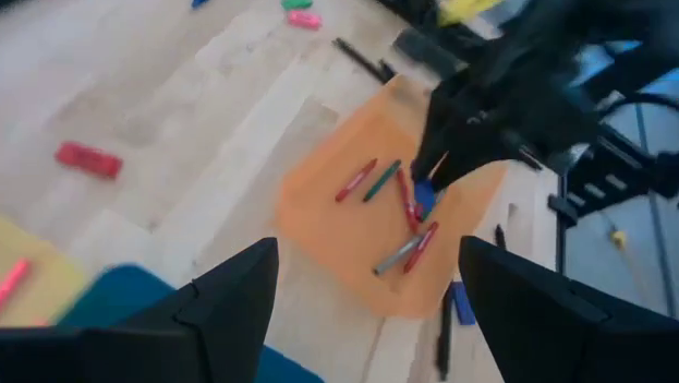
<question>what is distance of the surface at x=393, y=261 to the camera</question>
<answer>I'd estimate 40.2cm.</answer>
<question>what is distance of the surface at x=488, y=109 to the camera</question>
<answer>I'd estimate 27.1cm.</answer>
<question>what is distance of the surface at x=436, y=107 to the camera</question>
<answer>I'd estimate 29.6cm.</answer>
<question>what is distance of the surface at x=513, y=336 to the camera</question>
<answer>I'd estimate 8.0cm.</answer>
